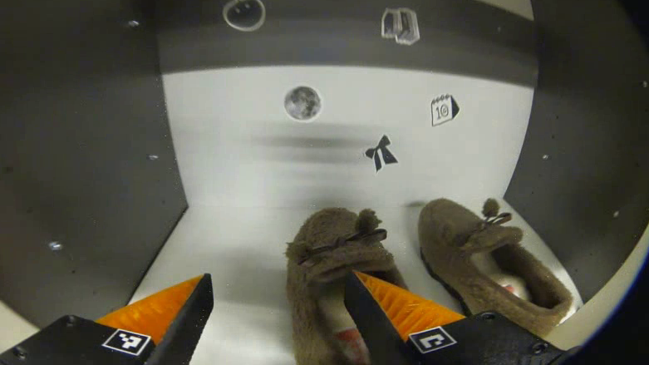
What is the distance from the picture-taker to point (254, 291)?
0.215m

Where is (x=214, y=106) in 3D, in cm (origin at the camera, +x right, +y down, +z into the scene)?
(-11.1, -8.8, 24.5)

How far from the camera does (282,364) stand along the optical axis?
0.488ft

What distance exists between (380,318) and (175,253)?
9.19 inches

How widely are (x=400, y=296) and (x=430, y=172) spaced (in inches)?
9.24

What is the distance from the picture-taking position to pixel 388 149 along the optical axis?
294 mm

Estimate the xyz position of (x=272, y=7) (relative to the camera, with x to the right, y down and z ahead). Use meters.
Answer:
(-0.043, -0.190, 0.200)

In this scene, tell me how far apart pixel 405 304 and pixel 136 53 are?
281mm

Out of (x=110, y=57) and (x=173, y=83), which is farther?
(x=173, y=83)

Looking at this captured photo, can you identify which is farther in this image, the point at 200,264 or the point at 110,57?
the point at 200,264

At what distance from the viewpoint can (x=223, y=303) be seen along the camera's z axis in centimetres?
19.7

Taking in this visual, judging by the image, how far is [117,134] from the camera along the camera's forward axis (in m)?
0.160

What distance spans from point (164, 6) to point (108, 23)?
9.4 centimetres

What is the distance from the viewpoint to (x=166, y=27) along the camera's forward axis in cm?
18.9

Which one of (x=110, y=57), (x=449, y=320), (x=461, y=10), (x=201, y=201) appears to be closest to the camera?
(x=449, y=320)

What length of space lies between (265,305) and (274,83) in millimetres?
235

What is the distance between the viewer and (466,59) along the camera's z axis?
24.7 cm

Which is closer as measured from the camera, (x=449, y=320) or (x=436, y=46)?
(x=449, y=320)

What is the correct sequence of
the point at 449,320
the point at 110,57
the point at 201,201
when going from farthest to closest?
the point at 201,201
the point at 110,57
the point at 449,320

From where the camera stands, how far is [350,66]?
242 millimetres

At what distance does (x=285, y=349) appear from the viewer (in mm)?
162

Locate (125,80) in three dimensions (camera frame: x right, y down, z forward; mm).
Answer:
(-160, -94, 156)

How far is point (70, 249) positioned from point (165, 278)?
0.381 ft
